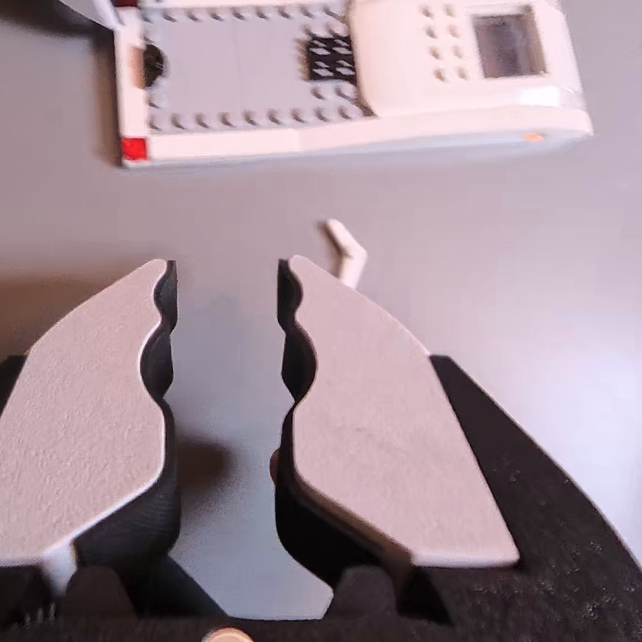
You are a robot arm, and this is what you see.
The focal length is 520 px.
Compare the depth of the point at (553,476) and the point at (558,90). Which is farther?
the point at (558,90)

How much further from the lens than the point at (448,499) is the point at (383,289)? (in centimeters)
10.4 cm

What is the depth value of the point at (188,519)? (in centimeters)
15.3 cm

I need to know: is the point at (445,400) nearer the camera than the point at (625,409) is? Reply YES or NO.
YES

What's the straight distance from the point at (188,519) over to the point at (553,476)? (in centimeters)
10.8 cm

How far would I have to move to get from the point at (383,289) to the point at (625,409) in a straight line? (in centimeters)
8.6 cm

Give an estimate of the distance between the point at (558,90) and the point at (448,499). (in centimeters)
17.0 cm

